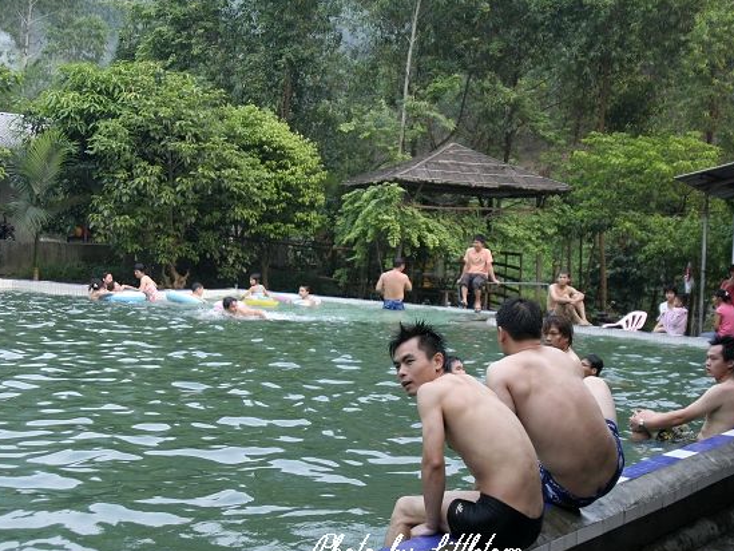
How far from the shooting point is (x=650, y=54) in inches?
973

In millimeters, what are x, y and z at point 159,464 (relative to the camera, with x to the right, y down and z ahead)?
(-1332, 1218, 6510)

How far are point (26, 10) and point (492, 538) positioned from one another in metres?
45.1

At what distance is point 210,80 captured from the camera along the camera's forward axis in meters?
26.0

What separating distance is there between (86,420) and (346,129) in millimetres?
16917

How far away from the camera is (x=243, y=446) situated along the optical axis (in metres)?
7.15

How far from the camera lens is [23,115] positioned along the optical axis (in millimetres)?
21637

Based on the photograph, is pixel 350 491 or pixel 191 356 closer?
pixel 350 491

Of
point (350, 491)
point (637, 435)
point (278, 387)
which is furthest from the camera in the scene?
point (278, 387)

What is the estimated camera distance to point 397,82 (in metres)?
26.6

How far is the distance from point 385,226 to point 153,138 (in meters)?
5.19

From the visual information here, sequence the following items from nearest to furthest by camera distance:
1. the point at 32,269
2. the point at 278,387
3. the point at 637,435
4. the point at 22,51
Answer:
1. the point at 637,435
2. the point at 278,387
3. the point at 32,269
4. the point at 22,51

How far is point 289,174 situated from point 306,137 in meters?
4.22

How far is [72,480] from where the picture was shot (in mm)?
6058

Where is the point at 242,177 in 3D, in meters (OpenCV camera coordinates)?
(-2.62, -2.07, 21.29)

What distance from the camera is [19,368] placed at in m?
9.82

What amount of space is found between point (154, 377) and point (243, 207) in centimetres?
1225

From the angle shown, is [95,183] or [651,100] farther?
[651,100]

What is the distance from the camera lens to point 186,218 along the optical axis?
21364 millimetres

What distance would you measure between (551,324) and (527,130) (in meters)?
22.7

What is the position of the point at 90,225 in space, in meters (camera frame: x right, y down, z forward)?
(-5.65, -1.02, 20.75)

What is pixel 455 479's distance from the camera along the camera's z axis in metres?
6.52

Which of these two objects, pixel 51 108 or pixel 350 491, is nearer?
pixel 350 491
